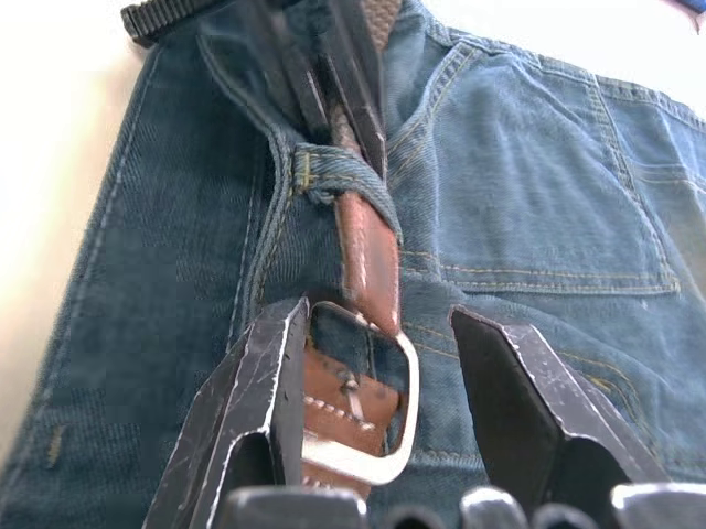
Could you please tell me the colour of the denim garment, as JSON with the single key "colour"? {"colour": "blue"}
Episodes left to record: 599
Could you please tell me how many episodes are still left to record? 599 episodes
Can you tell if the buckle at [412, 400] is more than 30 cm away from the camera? no
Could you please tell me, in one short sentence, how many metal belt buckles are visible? There is one metal belt buckle.
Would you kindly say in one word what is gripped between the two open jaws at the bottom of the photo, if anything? Nothing
